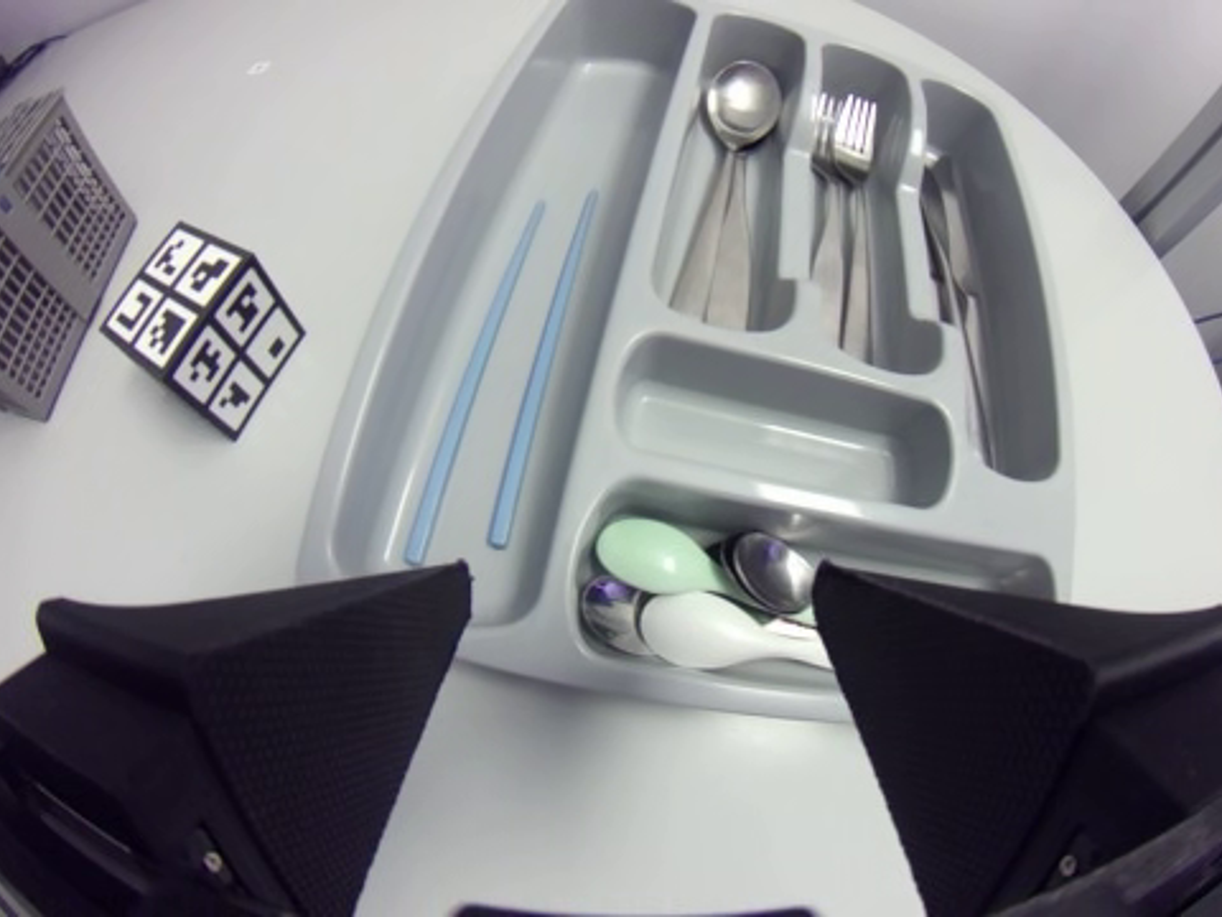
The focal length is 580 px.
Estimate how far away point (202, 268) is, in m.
0.17
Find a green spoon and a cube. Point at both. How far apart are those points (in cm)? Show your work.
Green spoon: at (653, 556), depth ~ 19.2 cm
Cube: at (199, 322), depth ~ 16.2 cm
Gap across the image ~ 18.4 cm
Depth gap = 19.2 - 16.2 = 3.0 cm
Distance = sqrt(gap across the image**2 + depth gap**2) = sqrt(18.4**2 + 3.0**2) = 18.6 cm
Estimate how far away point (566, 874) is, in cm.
16.2
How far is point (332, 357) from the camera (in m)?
0.23
